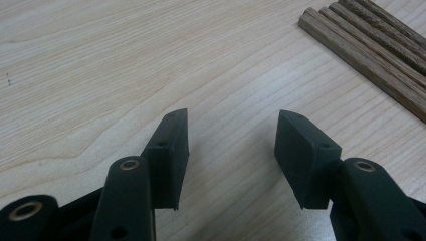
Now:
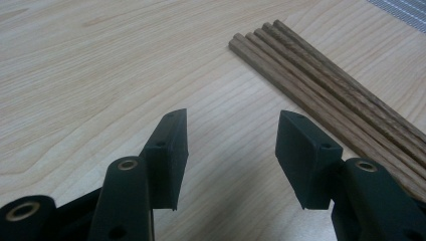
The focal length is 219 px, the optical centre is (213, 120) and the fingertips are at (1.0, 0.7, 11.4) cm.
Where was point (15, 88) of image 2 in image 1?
[62, 64]
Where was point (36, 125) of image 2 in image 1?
[87, 105]
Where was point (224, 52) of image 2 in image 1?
[293, 30]
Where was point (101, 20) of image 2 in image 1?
out of view
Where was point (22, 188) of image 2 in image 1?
[76, 174]
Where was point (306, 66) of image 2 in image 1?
[400, 48]
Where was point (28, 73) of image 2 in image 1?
[75, 48]
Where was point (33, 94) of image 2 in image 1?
[81, 71]
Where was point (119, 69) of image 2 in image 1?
[172, 46]
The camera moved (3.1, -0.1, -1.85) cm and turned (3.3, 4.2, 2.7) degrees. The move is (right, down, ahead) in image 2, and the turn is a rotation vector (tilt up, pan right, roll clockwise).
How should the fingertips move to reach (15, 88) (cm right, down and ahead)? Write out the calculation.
In image 1: (62, 64)
Lens distortion: small
Corrected for the turn = (62, 64) rotated by (-3.3, -4.2, -2.7) degrees = (37, 82)
Parallax in x = 37 - 15 = 22 px
Pixels from centre = 37 - 213 = -176 px
Depth = (focal length · move right - pixels from centre · move ahead) / parallax = (219 · 3.1 - (-176) · (-1.85)) / 22 = (678.9 - 325.6) / 22 = 353.3 / 22 = 16.1 cm
Right of the camera = (x - centre x) · depth / focal length = (15 - 213) · 16.1 / 219 = -14.6 cm
Down from the camera = (y - centre y) · depth / focal length = (88 - 120) · 16.1 / 219 = -2.4 cm
Offset = (right, down, depth) - fingertips = (-14.6, -2.4, 16.1) - (1.0, 0.7, 11.4) = (-15.6, -3.1, 4.7) cm
Between the fingers? no
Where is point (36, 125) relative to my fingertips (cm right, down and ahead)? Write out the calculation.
In image 1: (87, 105)
Lens distortion: small
Corrected for the turn = (87, 105) rotated by (-3.3, -4.2, -2.7) degrees = (65, 124)
Parallax in x = 65 - 36 = 29 px
Pixels from centre = 65 - 213 = -148 px
Depth = (focal length · move right - pixels from centre · move ahead) / parallax = (219 · 3.1 - (-148) · (-1.85)) / 29 = (678.9 - 273.8) / 29 = 405.1 / 29 = 14.0 cm
Right of the camera = (x - centre x) · depth / focal length = (36 - 213) · 14.0 / 219 = -11.3 cm
Down from the camera = (y - centre y) · depth / focal length = (125 - 120) · 14.0 / 219 = 0.3 cm
Offset = (right, down, depth) - fingertips = (-11.3, 0.3, 14.0) - (1.0, 0.7, 11.4) = (-12.3, -0.4, 2.6) cm
Between the fingers? no
